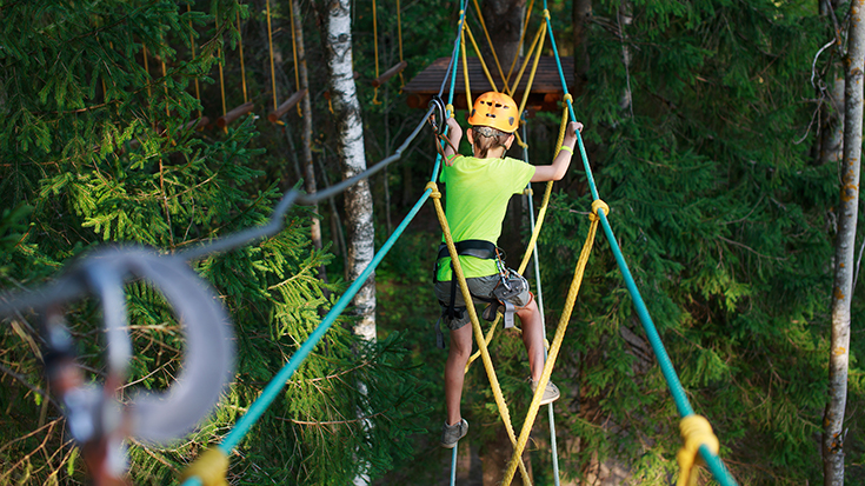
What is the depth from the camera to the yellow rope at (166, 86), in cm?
325.1
